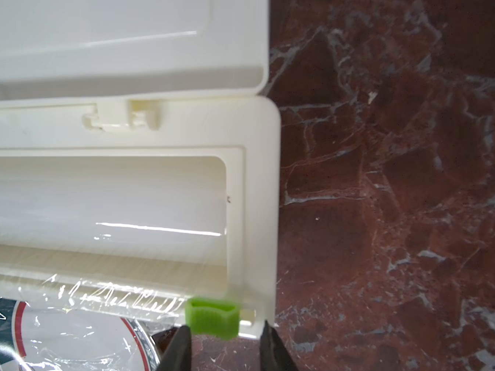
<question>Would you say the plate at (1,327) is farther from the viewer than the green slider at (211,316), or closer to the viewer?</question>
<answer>Farther.</answer>
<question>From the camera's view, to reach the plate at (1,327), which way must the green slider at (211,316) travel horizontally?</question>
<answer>Left.</answer>
